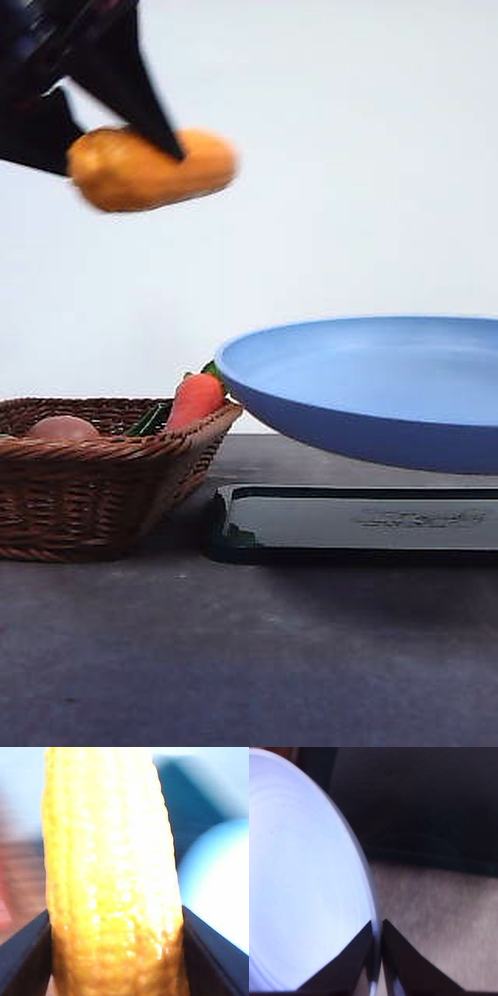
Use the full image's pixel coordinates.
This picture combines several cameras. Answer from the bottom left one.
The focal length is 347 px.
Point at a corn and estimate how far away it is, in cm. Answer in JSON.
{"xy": [110, 872], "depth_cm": 9.1}
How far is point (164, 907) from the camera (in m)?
0.10
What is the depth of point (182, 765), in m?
0.47
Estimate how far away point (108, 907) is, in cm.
9.0
